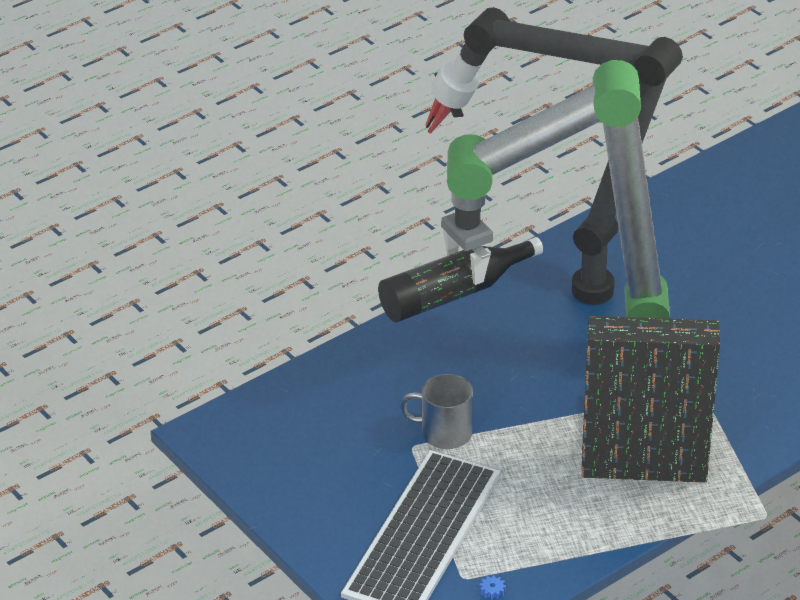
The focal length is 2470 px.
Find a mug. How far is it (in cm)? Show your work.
Location: (444, 411)
Edges: (437, 375), (437, 446)
Size in pixels = 446 - 375 = 71 px
Actual size ≈ 12.1 cm
Depth = focal length · actual size / size in pixels = 2470 · 12.1 / 71 = 420.9 cm
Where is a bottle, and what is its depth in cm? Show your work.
Location: (447, 280)
Edges: (381, 304), (541, 244)
Size in pixels = √((541 - 381)² + (304 - 244)²) = 171 px
Actual size ≈ 30.8 cm
Depth = focal length · actual size / size in pixels = 2470 · 30.8 / 171 = 444.9 cm
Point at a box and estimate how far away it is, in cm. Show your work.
Location: (649, 398)
Edges: (585, 395), (714, 402)
Size in pixels = √((714 - 585)² + (402 - 395)²) = 129 px
Actual size ≈ 20.9 cm
Depth = focal length · actual size / size in pixels = 2470 · 20.9 / 129 = 400.2 cm
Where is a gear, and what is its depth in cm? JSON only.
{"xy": [492, 587], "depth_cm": 393.8}
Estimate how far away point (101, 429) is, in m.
5.441
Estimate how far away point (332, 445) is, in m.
4.210
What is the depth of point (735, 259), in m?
4.578
